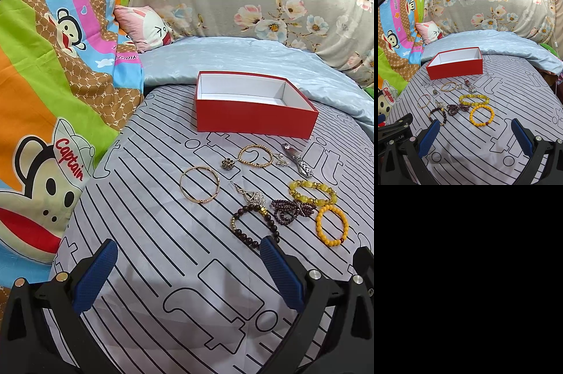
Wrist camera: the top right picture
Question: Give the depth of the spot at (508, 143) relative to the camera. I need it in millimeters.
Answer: 158 millimeters.

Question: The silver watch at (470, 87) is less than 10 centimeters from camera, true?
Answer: no

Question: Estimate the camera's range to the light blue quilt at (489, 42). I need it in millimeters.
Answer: Maybe 591 millimeters.

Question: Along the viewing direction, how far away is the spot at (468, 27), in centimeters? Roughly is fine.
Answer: Approximately 98 centimeters.

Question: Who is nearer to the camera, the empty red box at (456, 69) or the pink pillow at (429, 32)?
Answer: Looks like the empty red box.

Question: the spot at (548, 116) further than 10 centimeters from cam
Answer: yes

